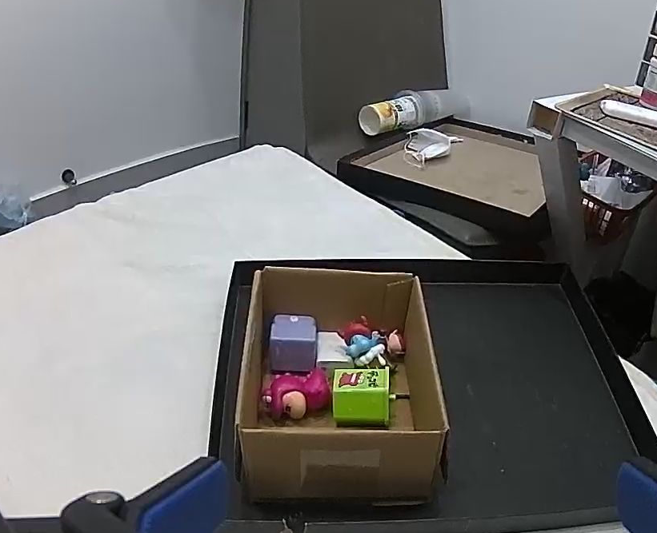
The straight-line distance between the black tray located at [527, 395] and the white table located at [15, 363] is 56 centimeters.
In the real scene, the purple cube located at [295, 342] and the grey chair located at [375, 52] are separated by 84 centimeters, point to point.
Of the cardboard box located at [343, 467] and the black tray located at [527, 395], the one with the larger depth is the black tray.
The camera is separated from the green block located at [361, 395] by 51 centimeters.
